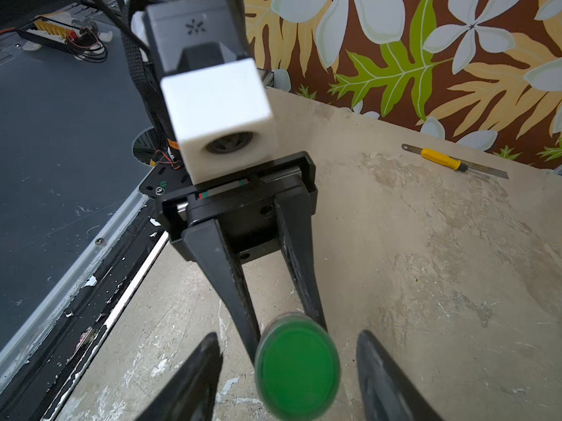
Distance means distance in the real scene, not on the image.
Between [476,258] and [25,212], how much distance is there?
0.683 metres

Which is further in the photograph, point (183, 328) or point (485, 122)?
point (485, 122)

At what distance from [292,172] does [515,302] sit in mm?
414

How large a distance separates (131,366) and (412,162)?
1.773ft

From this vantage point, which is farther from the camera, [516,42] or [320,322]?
[516,42]

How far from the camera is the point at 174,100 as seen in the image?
7.1cm

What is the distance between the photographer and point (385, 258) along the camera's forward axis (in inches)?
14.11

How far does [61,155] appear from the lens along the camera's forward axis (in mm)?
402

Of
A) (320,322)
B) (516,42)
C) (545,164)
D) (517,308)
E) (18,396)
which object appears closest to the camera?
(320,322)

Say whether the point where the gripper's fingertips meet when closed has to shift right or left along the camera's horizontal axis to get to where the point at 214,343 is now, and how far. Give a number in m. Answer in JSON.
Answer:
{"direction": "left", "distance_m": 0.028}

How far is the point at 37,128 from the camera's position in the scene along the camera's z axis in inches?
16.87

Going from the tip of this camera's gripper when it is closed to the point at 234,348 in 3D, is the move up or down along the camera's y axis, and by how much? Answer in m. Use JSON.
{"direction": "down", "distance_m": 0.103}

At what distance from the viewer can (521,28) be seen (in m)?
0.385

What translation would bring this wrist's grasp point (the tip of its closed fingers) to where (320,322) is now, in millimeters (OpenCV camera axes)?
(17, 5, 29)

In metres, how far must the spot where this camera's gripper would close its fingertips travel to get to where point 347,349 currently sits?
0.238

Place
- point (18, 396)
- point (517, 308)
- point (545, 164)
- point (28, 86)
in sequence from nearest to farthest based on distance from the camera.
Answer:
point (18, 396) → point (517, 308) → point (28, 86) → point (545, 164)

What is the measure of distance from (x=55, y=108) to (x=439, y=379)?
0.741 meters

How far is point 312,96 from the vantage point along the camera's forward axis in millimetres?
598

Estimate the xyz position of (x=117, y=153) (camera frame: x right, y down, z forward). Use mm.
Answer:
(-281, -92, 415)

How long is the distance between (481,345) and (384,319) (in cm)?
13.0

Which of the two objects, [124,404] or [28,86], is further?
[28,86]

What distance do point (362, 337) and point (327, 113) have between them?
1.670 feet

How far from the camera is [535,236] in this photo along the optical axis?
405 mm

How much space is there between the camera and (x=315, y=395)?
0.086 m

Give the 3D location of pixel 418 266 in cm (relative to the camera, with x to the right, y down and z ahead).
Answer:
(21.1, 8.0, 35.5)

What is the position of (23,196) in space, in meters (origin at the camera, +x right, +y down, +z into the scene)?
(-0.380, -0.019, 0.359)

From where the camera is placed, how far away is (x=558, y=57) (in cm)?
39.7
